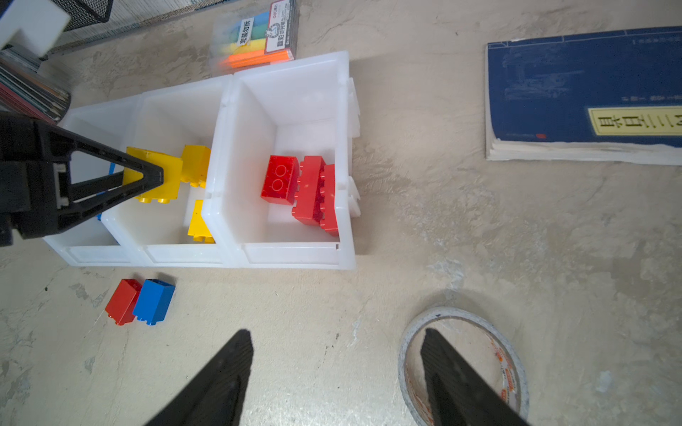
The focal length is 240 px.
I'm about to grab the blue block at x=150, y=309. How wide is it, in millimeters?
36 mm
What distance separates the blue block at x=150, y=309 from the camera, in millimeters?
Close to 275 mm.
